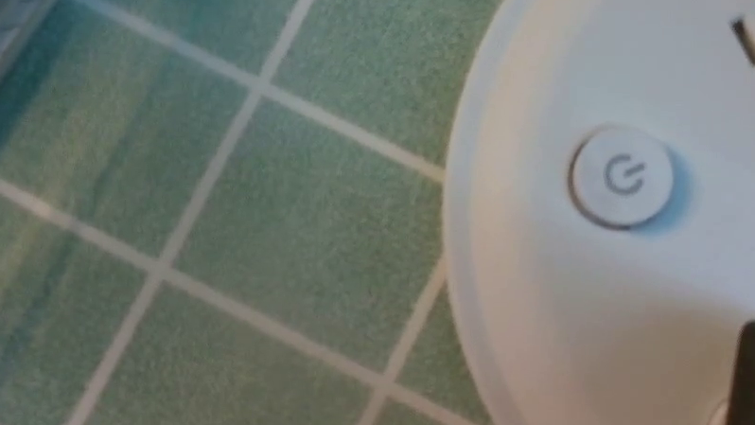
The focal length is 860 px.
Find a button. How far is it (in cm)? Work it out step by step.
Position in the image: (621, 176)
Opposite edges: (573, 161), (670, 194)
Span in the image = sqrt((670 - 573)^2 + (194 - 161)^2) = 102 px
Real span ≈ 1.6 cm
Distance from the camera = focal length * real span / span in the image = 860 * 1.6 / 102 = 13.5 cm
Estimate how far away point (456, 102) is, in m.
0.16
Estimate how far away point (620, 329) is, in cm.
13.2
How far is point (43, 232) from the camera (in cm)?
16.0
